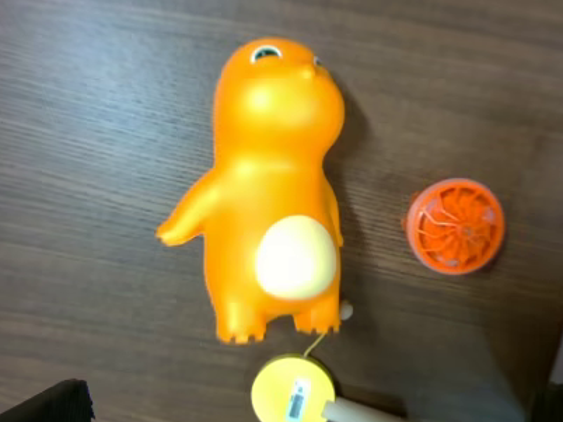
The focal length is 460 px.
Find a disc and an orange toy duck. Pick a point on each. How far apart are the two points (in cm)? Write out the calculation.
Disc: pixel (293, 390), depth ≈ 27.2 cm
Orange toy duck: pixel (259, 205), depth ≈ 20.2 cm
Offset in the image plane ≈ 10.5 cm
Depth offset = 27.2 − 20.2 = 7.0 cm
Distance = √(offset in the image plane² + depth offset²) = √(10.5² + 7.0²) = 12.6 cm
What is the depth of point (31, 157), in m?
0.259
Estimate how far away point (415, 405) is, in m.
0.283
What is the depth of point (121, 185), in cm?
26.2
